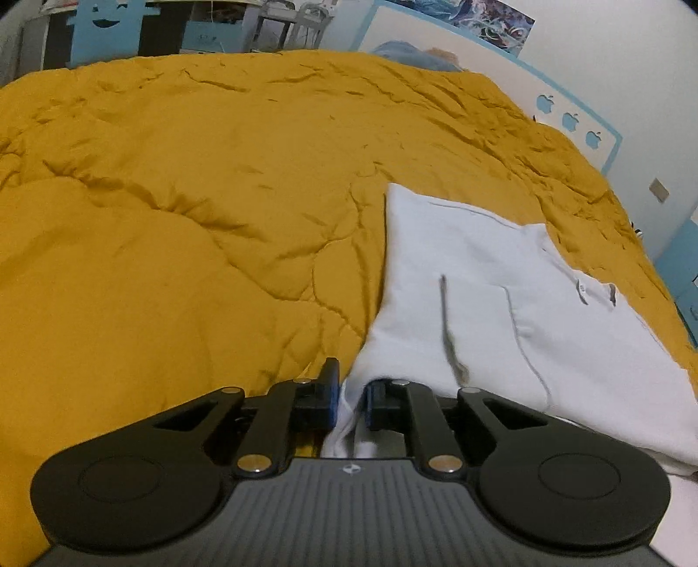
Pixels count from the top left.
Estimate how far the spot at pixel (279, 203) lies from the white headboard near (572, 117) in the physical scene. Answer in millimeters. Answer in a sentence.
It comes to 1814 millimetres.
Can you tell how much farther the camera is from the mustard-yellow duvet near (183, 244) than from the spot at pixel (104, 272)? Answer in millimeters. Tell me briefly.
by 31 millimetres
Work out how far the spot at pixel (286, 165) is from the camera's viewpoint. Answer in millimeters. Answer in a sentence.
Its depth is about 250 millimetres.
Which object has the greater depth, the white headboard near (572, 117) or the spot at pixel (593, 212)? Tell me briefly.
The white headboard near (572, 117).
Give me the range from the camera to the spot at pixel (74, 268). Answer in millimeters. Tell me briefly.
Close to 107 millimetres.
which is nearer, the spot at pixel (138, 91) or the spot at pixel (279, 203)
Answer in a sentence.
The spot at pixel (279, 203) sits closer.
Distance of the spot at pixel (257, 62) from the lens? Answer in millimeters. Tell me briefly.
542 millimetres, roughly.
